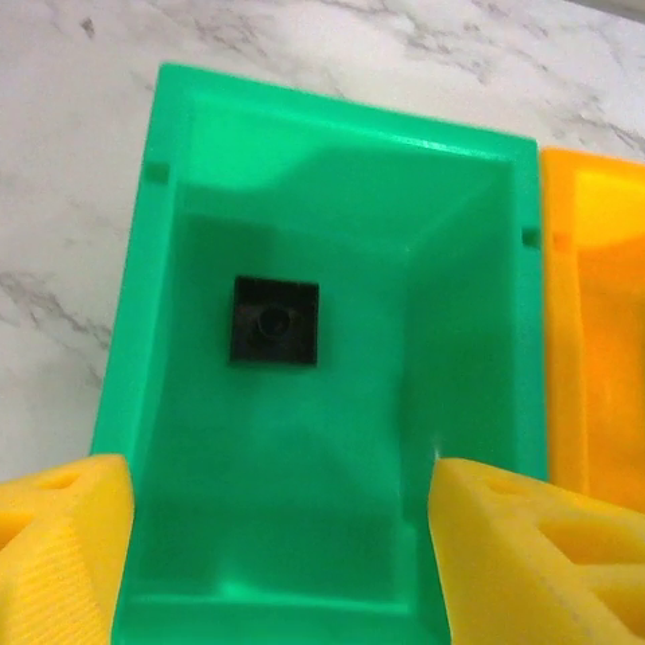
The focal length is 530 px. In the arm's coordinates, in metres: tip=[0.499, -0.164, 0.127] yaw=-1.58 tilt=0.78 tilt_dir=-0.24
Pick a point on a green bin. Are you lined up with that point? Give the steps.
Green bin: pixel (282, 470)
Going straight down, the gripper lands at: (216, 463)
Offset right in the picture ≈ 0.026 m
Offset up in the picture ≈ -0.003 m
Picture right, in the arm's axes = (cos(yaw), sin(yaw)) = (cos(-1.58), sin(-1.58)) = (-0.009, -1.000)
Picture up, in the arm's axes = (-sin(yaw), cos(yaw)) = (1.000, -0.009)
Move = offset right * picture right + offset up * picture up = 0.026 * (-0.009, -1.000) + (-0.003) * (1.000, -0.009) = (-0.003, -0.026) m
Target = tip + move = (0.499, -0.164) + (-0.003, -0.026) = (0.496, -0.190) m
Length of the move = sqrt((-0.003)^2 + (-0.026)^2) = 0.026 m
Lined up (within 0.02 m)? 0.026 >= 0.02, so no
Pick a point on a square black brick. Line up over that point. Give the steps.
Square black brick: pixel (273, 329)
Going straight down, the gripper lands at: (216, 463)
Offset right in the picture ≈ 0.016 m
Offset up in the picture ≈ 0.048 m
Picture right, in the arm's axes = (cos(yaw), sin(yaw)) = (cos(-1.58), sin(-1.58)) = (-0.009, -1.000)
Picture up, in the arm's axes = (-sin(yaw), cos(yaw)) = (1.000, -0.009)
Move = offset right * picture right + offset up * picture up = 0.016 * (-0.009, -1.000) + 0.048 * (1.000, -0.009) = (0.048, -0.016) m
Target = tip + move = (0.499, -0.164) + (0.048, -0.016) = (0.547, -0.180) m
Length of the move = sqrt(0.048^2 + (-0.016)^2) = 0.051 m
Lined up to begin with (within 0.02 m)? 0.051 >= 0.02, so no
